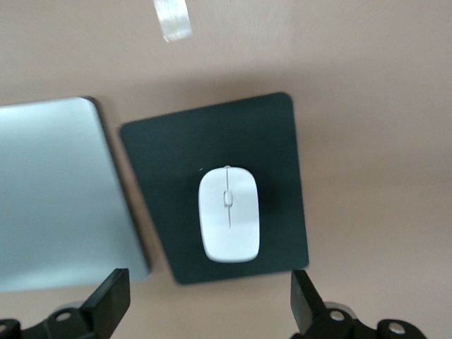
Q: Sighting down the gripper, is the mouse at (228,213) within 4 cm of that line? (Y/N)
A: Y
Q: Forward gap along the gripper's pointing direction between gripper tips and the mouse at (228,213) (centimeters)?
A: approx. 10.9 cm
